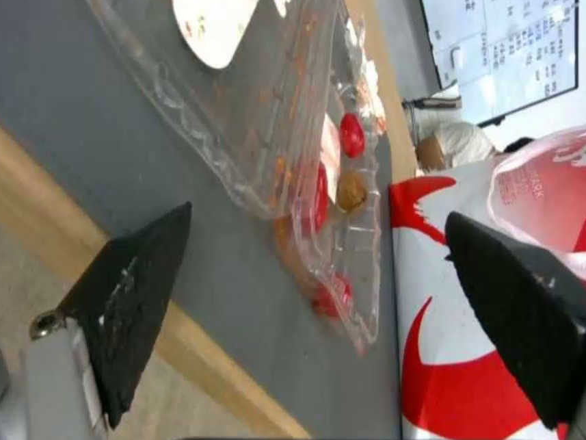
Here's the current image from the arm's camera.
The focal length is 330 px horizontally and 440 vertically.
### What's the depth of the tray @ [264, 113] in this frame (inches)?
~7.6 inches

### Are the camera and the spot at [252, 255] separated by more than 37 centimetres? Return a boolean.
false

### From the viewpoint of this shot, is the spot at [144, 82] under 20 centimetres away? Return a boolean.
true

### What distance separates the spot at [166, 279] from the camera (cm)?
~10.7 centimetres

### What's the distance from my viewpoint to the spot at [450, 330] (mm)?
~317 millimetres

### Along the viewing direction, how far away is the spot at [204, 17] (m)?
~0.150 metres

